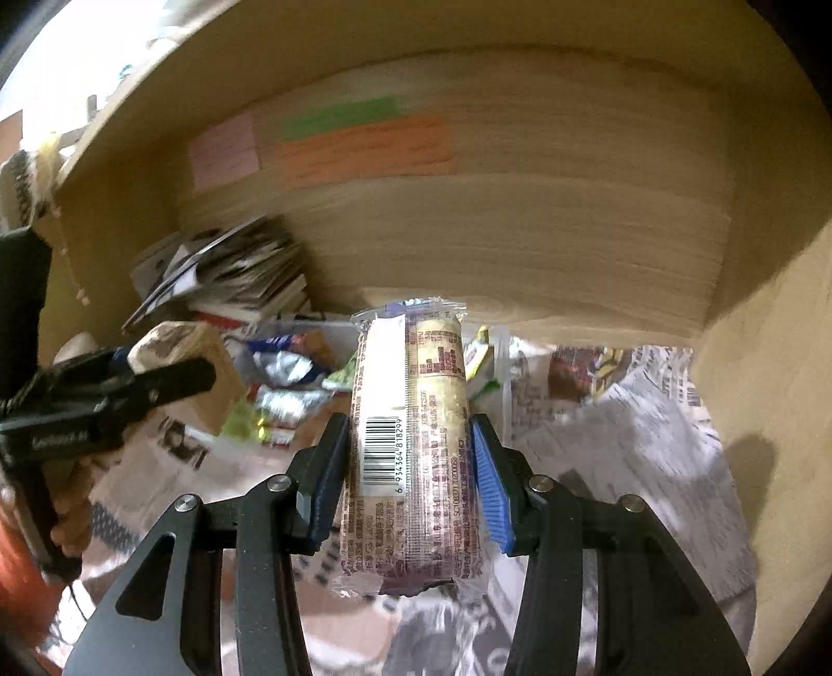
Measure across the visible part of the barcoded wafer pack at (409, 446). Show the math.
True size ≈ 4.0 cm
Opposite edges: (351, 446), (469, 446)
Size in pixels = 469 - 351 = 118 px
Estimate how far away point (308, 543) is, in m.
0.063
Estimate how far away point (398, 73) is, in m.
0.225
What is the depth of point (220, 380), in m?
0.154
